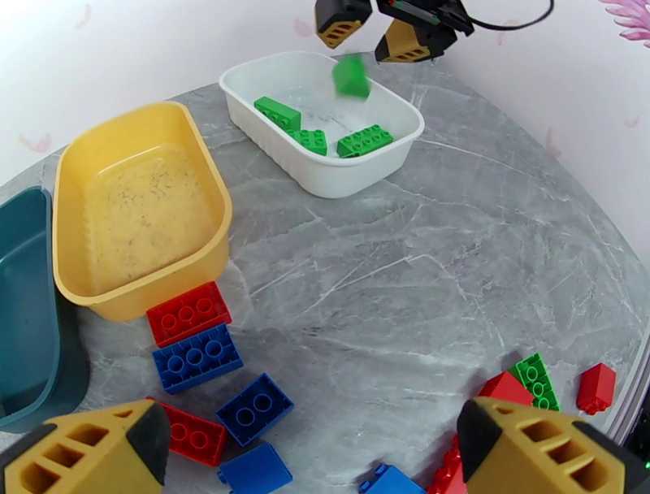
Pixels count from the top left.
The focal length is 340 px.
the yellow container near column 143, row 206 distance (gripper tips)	31.9 cm.
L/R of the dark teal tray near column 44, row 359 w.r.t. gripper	Left.
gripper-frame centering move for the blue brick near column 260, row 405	4.1 cm to the left, 11.1 cm down.
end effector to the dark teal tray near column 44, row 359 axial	10.0 cm.
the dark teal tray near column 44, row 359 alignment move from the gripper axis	25.8 cm to the left, 10.8 cm down.
